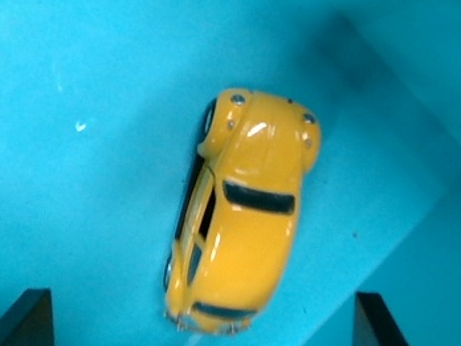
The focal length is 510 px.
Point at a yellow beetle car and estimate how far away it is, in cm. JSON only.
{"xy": [260, 138], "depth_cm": 19.9}
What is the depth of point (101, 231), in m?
0.225
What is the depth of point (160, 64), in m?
0.216
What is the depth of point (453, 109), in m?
0.225
